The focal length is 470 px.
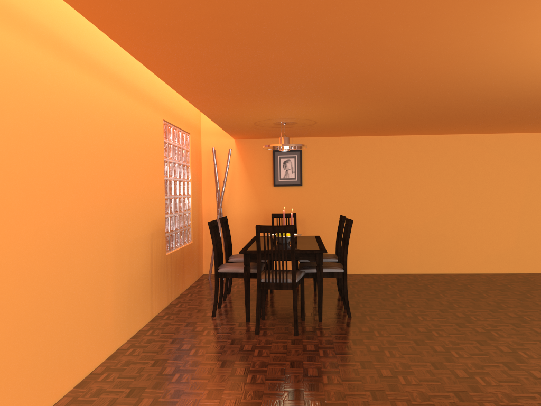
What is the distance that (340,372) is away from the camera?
8.81 ft

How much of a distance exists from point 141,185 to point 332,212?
9.36ft

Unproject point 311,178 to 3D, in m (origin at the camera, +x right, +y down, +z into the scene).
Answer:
(0.51, -0.31, 5.88)

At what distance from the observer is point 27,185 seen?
212 cm

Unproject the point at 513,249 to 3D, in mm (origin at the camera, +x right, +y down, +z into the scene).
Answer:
(2984, 573, 5746)

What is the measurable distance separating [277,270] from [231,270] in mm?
420

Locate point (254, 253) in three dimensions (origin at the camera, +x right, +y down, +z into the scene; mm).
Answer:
(-127, 398, 3695)

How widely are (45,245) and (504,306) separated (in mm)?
3750

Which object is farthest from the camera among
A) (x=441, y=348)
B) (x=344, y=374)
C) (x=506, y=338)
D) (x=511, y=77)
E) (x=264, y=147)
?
(x=264, y=147)

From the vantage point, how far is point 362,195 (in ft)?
19.2

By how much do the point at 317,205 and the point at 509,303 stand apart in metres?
2.42

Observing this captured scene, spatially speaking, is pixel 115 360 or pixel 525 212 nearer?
pixel 115 360

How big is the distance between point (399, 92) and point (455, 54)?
891 mm

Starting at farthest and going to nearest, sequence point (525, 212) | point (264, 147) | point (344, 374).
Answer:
1. point (525, 212)
2. point (264, 147)
3. point (344, 374)

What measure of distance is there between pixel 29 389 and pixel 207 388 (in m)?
0.85

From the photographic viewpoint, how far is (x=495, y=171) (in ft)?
18.8

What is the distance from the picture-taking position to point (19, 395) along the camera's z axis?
2041mm

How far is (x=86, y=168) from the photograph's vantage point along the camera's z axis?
271 centimetres

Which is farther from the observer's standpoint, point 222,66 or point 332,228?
point 332,228

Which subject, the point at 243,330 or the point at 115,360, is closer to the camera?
the point at 115,360

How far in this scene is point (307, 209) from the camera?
232 inches

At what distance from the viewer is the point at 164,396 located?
7.90 ft

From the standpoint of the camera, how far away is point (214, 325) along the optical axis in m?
3.68
